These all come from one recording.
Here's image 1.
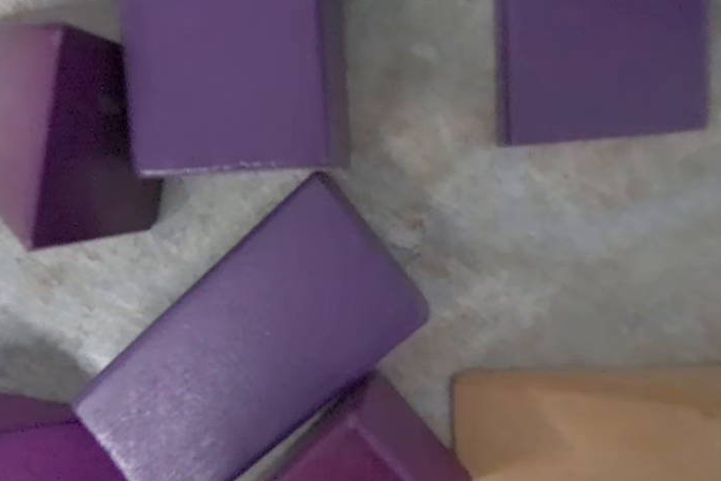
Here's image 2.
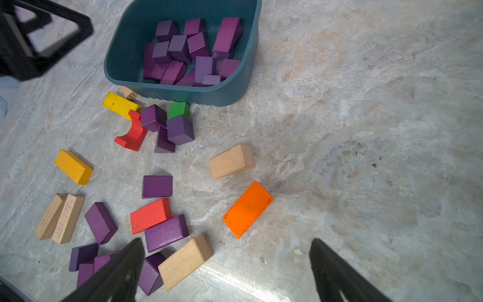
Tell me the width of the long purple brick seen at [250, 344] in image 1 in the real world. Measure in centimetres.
2.8 centimetres.
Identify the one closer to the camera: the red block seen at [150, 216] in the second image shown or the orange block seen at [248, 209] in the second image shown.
The orange block.
